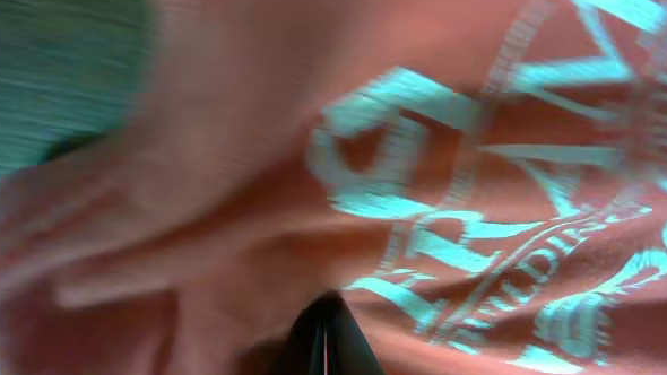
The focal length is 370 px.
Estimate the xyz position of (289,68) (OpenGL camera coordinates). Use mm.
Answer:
(-9, 25, -76)

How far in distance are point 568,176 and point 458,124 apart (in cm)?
2.9

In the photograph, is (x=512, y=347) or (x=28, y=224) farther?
(x=512, y=347)

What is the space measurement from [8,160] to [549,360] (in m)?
0.148

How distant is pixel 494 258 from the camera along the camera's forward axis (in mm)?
94

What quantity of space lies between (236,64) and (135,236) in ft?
0.155

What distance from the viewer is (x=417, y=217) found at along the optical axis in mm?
88

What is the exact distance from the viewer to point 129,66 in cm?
7.5

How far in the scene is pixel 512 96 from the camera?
0.263 ft

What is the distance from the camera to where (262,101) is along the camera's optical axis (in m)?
0.078

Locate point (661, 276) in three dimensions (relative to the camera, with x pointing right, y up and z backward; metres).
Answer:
(0.086, -0.023, -0.097)

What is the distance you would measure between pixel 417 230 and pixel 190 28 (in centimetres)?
6.7

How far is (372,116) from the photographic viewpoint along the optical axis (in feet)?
0.264

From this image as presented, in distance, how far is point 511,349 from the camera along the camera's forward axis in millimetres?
104

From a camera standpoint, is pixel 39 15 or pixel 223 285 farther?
pixel 223 285

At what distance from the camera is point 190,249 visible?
89 mm

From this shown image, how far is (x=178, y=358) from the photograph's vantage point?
0.102m

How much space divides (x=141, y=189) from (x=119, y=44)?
0.031 meters

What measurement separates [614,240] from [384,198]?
6.0 centimetres

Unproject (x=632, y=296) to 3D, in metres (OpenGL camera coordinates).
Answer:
(0.082, -0.030, -0.101)

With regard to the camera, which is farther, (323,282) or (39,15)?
(323,282)
